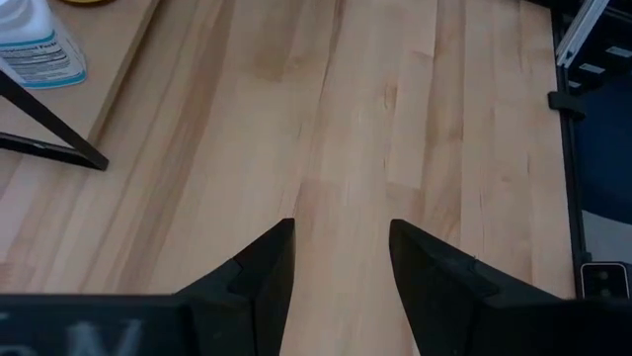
distance camera to the surface at (494, 94) ... 0.429 m.
distance camera to the surface at (303, 243) ... 0.318 m.
distance camera to the surface at (277, 47) ... 0.379 m.
distance camera to the surface at (278, 242) ... 0.085 m.
distance camera to the surface at (373, 299) ... 0.316 m.
distance camera to the surface at (308, 36) ... 0.393 m.
the surface at (208, 279) depth from viewpoint ... 0.066 m.
